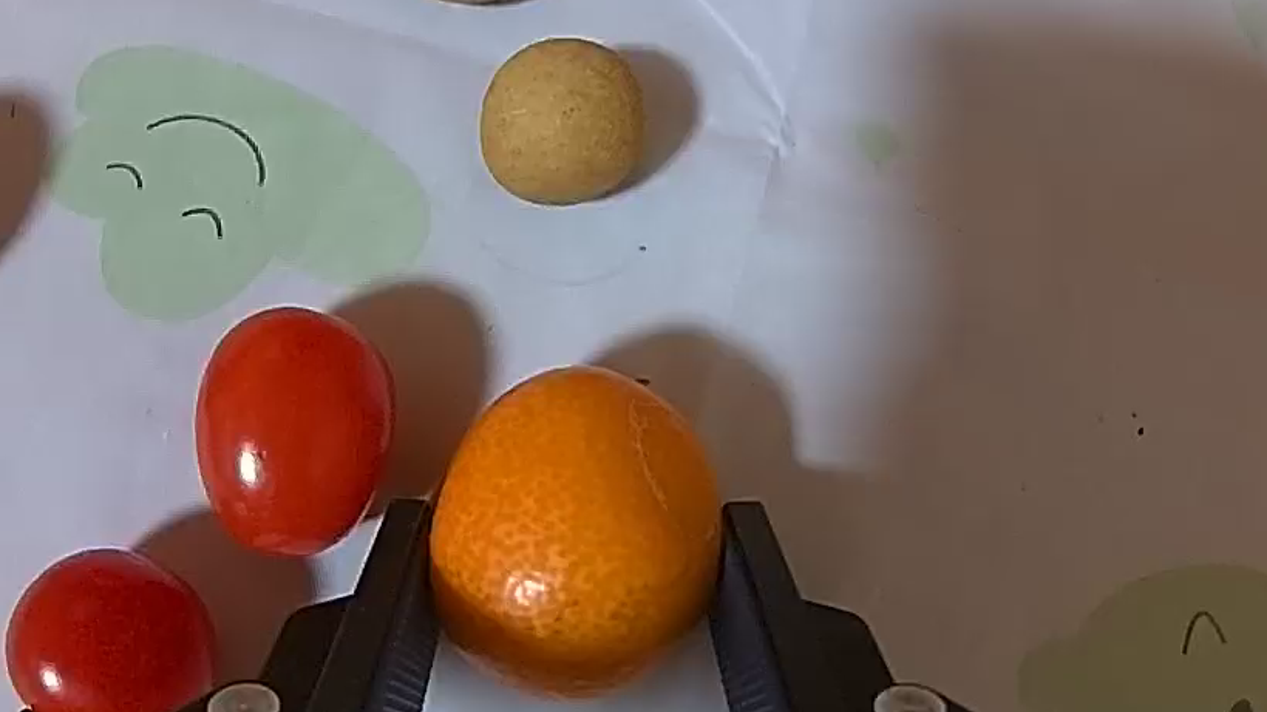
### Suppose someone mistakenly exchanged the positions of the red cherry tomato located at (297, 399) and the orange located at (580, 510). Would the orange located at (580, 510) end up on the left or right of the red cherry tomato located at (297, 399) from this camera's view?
left

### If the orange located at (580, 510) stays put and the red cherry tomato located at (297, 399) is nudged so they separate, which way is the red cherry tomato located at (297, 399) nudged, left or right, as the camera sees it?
left

